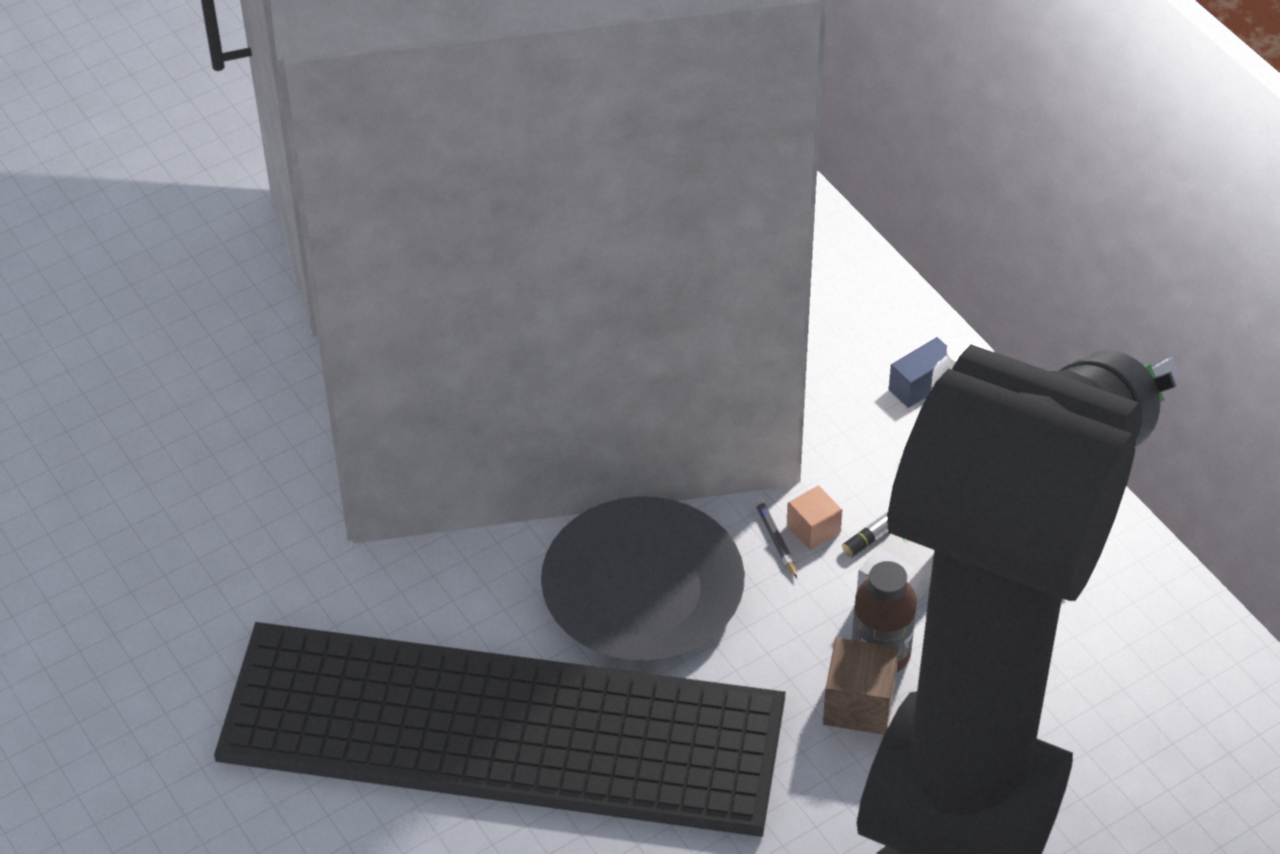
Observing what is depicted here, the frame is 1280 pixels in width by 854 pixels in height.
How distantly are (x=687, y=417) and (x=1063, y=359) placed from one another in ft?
2.521

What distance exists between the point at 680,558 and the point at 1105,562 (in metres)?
0.352

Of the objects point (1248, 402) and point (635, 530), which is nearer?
point (635, 530)

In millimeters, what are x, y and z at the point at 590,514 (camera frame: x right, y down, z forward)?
(-41, 73, 2362)

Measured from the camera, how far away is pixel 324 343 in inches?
85.81

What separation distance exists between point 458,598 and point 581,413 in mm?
188

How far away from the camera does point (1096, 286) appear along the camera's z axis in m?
2.840

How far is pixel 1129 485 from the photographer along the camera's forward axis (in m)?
2.959

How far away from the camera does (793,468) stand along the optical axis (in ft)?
7.826

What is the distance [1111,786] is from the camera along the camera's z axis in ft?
7.248

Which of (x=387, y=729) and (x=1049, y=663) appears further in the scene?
(x=387, y=729)

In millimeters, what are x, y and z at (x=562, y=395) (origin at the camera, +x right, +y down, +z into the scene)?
(-62, -25, 2266)

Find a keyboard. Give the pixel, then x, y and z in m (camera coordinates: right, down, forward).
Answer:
(505, 728), at (-0.106, 0.237, 2.229)

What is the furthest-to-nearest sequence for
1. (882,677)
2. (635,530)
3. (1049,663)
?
(635,530), (882,677), (1049,663)

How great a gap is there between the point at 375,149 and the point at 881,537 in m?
0.594

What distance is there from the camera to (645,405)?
229.2cm

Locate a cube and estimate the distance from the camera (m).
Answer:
(860,686), 2.210 m

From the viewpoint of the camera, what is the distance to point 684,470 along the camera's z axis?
236.4 cm

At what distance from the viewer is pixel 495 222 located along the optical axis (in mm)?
2103
